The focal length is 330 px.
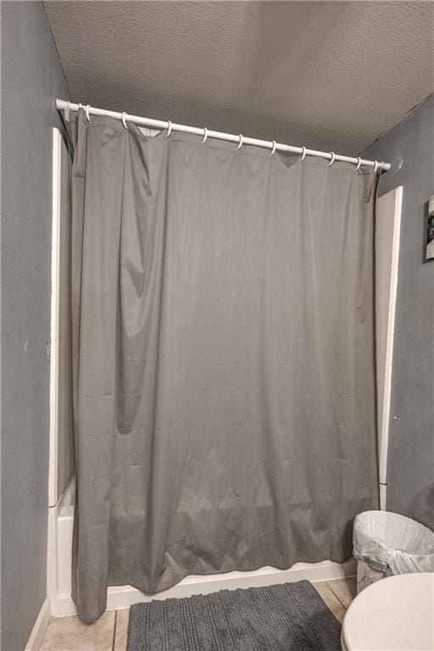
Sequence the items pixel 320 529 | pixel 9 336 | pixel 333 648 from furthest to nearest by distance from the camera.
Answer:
pixel 320 529
pixel 333 648
pixel 9 336

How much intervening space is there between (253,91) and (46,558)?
2136 millimetres

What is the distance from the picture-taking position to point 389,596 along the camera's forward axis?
3.00ft

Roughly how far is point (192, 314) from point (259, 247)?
1.50 ft

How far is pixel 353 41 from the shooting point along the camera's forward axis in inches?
46.8

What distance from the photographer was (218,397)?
1.54 m

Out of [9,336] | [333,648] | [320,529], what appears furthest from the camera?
[320,529]

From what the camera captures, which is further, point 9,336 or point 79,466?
point 79,466

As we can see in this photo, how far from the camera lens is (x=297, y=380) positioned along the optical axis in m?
1.61

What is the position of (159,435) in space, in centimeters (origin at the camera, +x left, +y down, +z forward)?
(25, 48, 142)

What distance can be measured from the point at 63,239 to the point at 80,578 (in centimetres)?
137

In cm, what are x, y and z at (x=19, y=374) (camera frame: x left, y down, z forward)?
(60, 15, 98)

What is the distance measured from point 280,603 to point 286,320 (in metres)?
1.29

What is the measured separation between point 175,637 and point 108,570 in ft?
1.21

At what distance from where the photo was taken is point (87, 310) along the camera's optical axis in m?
1.34

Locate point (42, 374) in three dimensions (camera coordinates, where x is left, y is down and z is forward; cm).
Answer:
(64, 18, 120)

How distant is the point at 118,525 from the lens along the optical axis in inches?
56.3

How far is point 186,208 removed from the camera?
1479mm

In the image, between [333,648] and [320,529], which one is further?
[320,529]

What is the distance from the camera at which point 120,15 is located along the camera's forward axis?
44.3 inches

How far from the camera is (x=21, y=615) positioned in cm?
104

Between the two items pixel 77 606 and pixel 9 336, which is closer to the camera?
pixel 9 336

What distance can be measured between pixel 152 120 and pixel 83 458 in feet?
4.72
